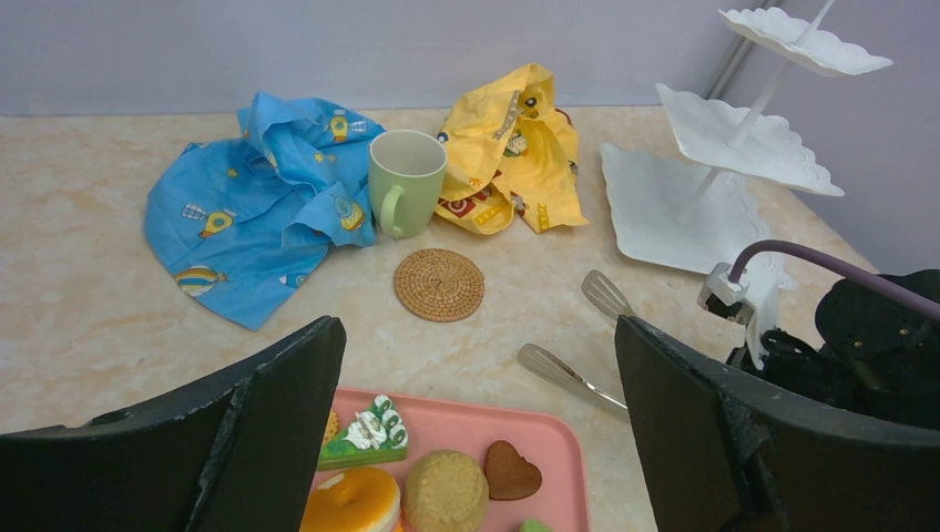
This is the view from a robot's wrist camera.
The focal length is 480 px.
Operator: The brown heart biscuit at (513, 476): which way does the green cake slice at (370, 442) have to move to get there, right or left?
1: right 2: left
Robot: 1
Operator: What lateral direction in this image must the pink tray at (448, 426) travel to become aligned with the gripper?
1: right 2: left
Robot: 1
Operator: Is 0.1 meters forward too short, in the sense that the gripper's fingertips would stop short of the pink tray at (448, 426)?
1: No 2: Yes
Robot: 1
